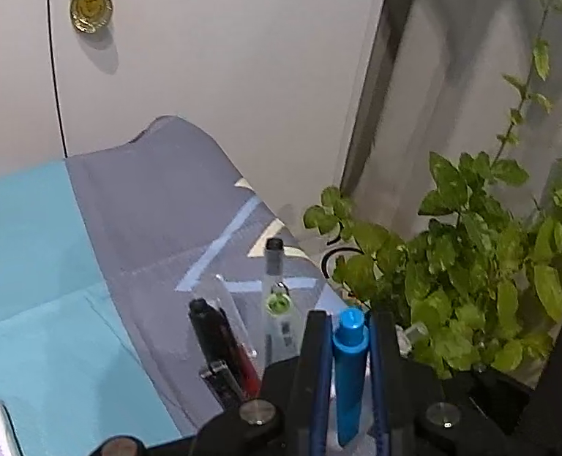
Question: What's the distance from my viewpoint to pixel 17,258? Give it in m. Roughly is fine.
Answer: ~0.33 m

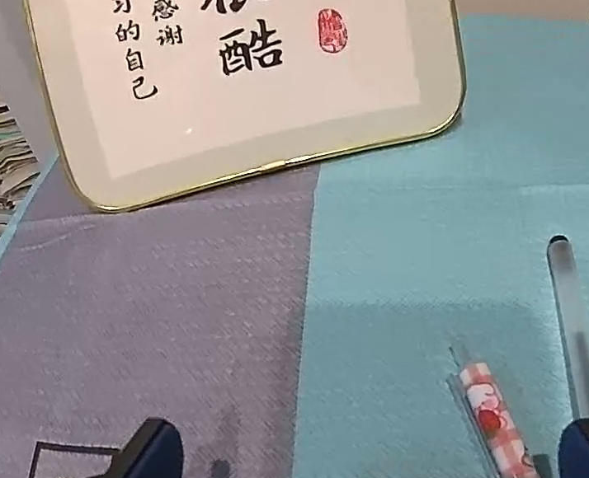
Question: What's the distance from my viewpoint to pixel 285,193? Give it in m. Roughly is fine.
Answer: ~0.22 m

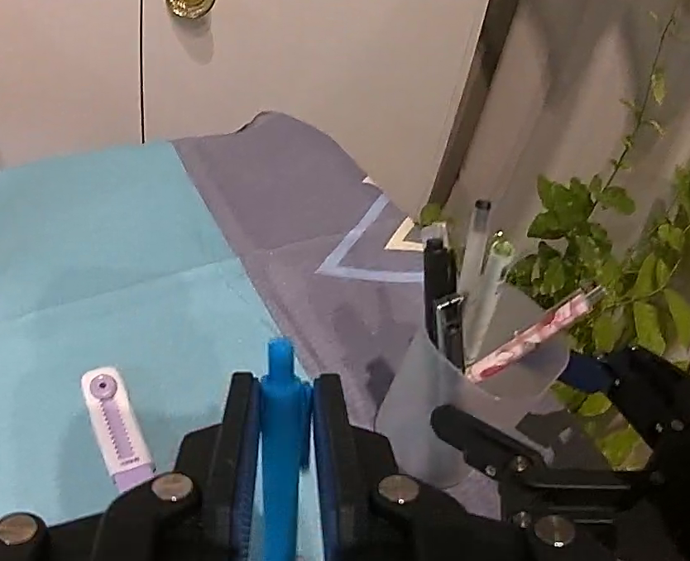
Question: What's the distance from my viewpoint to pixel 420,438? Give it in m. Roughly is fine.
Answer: ~0.24 m

